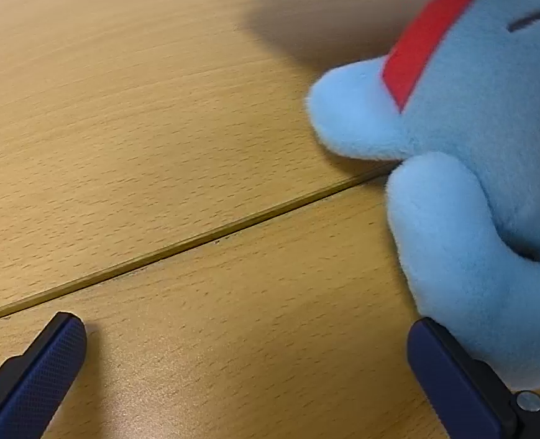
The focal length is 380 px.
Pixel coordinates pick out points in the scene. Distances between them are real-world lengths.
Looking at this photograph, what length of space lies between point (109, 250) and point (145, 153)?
52mm

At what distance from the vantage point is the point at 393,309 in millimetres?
135

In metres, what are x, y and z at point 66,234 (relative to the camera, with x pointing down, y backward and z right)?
(0.007, -0.141, -0.083)

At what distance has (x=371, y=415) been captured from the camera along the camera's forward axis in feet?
0.37

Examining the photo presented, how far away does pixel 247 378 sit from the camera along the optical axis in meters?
0.12

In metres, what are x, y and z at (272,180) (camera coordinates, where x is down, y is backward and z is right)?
(-0.017, -0.164, 0.001)

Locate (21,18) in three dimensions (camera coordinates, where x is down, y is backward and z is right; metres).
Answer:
(-0.182, -0.256, -0.223)

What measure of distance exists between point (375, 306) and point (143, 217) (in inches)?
3.82

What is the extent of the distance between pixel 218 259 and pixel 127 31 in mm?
190

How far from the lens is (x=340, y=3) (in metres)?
0.26

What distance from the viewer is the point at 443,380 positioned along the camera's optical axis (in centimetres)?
8.9

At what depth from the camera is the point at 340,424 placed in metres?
0.11

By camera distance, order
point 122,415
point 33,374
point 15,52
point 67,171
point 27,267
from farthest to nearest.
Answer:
1. point 15,52
2. point 67,171
3. point 27,267
4. point 122,415
5. point 33,374

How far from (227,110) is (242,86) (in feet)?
0.07

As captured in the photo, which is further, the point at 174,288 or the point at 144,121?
the point at 144,121

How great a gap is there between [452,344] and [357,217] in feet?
0.24

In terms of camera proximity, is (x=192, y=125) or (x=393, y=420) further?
(x=192, y=125)

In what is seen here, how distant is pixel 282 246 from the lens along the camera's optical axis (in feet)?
0.48

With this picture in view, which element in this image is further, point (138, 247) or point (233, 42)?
point (233, 42)

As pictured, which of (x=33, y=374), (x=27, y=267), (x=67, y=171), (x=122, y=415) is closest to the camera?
(x=33, y=374)

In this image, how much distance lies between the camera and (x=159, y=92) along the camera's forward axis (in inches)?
7.59

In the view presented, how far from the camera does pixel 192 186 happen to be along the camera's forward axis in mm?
159
